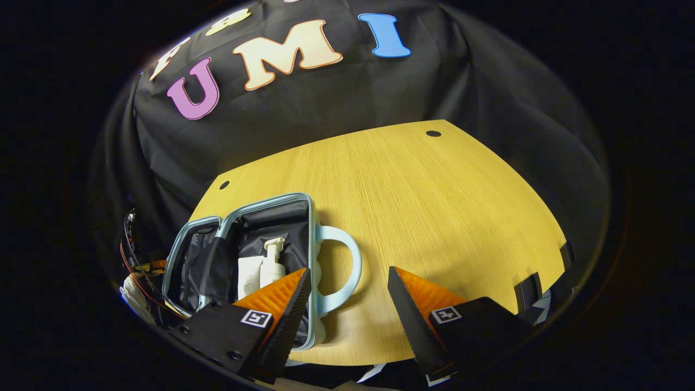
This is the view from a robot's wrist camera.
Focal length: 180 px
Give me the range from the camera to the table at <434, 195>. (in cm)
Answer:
34.9
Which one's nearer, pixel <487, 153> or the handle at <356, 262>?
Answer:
handle at <356, 262>
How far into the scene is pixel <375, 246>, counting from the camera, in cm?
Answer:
29.9
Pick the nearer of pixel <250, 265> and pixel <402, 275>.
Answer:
pixel <402, 275>
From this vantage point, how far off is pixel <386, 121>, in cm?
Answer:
66.3
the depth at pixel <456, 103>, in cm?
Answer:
59.6
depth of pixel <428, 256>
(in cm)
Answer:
25.9
